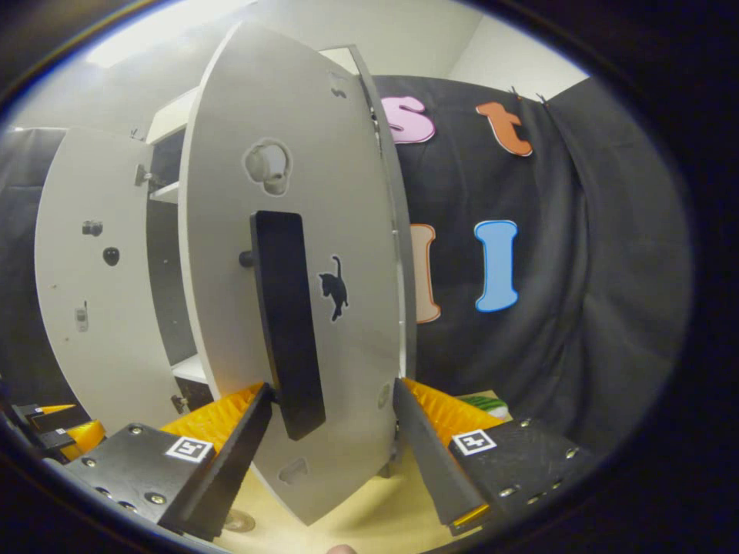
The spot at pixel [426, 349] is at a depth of 28 in.
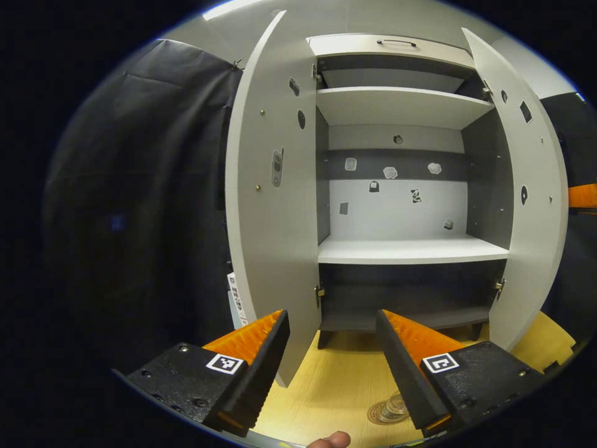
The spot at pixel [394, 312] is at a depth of 16 in.
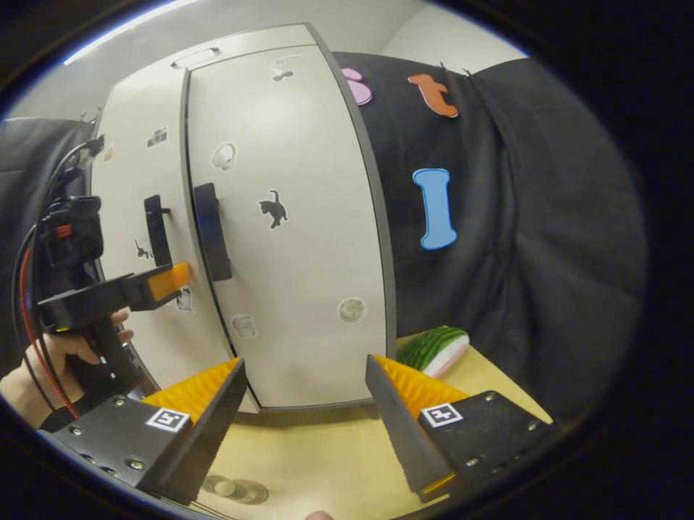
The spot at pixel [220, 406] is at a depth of 3 in.
